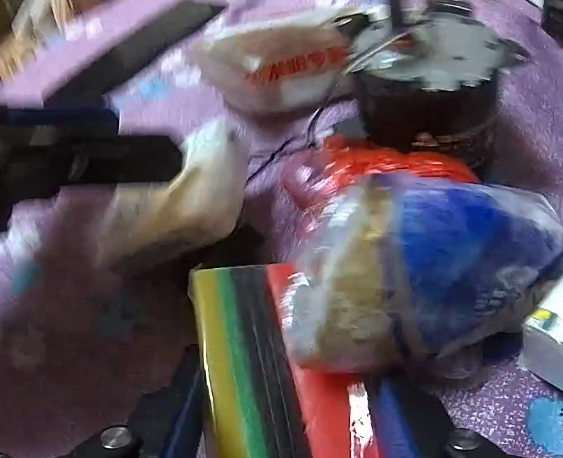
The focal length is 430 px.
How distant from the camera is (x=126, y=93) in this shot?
0.893 ft

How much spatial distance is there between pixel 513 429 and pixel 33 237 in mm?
232

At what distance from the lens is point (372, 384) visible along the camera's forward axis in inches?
4.03

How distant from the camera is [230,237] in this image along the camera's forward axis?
170 millimetres

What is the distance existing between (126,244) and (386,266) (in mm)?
100

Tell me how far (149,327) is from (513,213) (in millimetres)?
128

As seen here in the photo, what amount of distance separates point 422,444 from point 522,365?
58mm

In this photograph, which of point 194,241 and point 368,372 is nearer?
point 368,372

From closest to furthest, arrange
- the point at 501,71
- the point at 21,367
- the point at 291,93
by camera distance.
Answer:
the point at 501,71 < the point at 21,367 < the point at 291,93

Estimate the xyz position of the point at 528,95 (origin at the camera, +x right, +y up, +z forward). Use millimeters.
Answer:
(121, 66, 179)

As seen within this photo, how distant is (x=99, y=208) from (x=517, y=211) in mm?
185

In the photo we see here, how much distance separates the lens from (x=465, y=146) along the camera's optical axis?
5.69 inches

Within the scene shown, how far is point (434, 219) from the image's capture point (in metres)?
0.092

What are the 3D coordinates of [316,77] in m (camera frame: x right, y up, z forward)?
(0.017, 0.074, 0.200)

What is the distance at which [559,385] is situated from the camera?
9.8 centimetres

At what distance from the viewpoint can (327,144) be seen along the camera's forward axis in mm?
154

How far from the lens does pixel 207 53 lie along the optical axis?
0.191 m

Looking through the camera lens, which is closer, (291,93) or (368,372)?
(368,372)

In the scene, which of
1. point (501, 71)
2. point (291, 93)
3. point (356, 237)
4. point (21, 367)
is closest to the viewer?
point (356, 237)

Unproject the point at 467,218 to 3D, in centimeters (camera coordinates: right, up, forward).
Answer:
(4.3, 0.3, 9.4)

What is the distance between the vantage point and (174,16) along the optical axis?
0.322m

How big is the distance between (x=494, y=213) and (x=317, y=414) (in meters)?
0.067

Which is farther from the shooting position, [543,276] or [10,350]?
[10,350]
